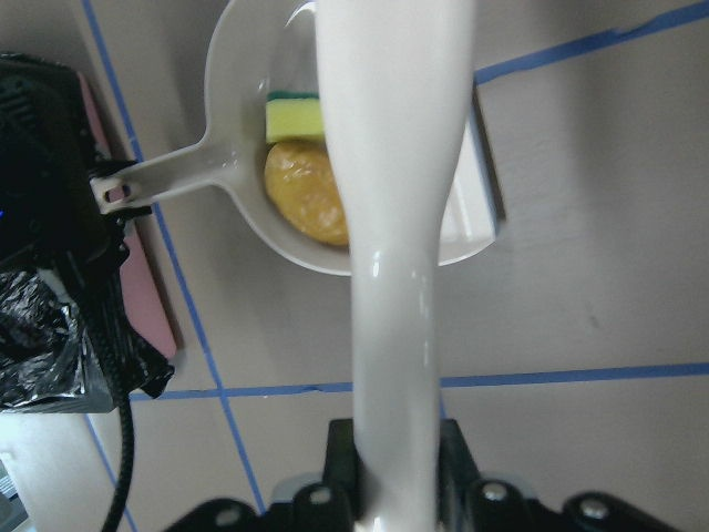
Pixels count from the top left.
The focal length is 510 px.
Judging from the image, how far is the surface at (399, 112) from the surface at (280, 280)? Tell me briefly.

Approximately 14.1 in.

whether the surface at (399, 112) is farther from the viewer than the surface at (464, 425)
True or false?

false

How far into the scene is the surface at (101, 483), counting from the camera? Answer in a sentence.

Its depth is about 27.3 in.

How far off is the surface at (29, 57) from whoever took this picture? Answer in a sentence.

The camera is 17.9 in from the surface at (29, 57).

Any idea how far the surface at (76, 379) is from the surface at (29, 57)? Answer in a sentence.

That's roughly 11.6 in.

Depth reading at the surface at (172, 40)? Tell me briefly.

16.2 in or so.

